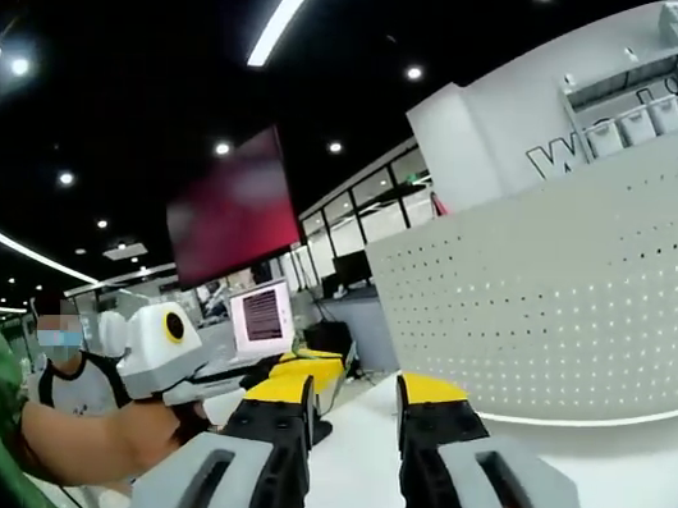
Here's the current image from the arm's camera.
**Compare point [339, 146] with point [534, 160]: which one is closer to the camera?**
point [534, 160]

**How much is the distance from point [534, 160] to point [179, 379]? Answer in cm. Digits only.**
284.6

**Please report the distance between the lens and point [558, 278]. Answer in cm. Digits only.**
25.3

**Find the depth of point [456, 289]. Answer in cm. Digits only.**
39.1

